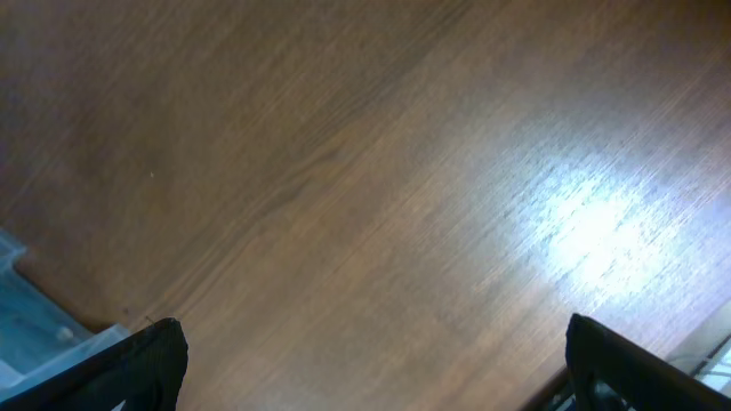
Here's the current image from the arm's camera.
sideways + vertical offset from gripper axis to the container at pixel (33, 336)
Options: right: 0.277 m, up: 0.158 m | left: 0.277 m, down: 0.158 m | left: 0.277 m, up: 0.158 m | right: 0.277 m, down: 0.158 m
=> left: 0.277 m, down: 0.158 m
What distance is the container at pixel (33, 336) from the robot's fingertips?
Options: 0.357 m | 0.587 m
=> 0.357 m
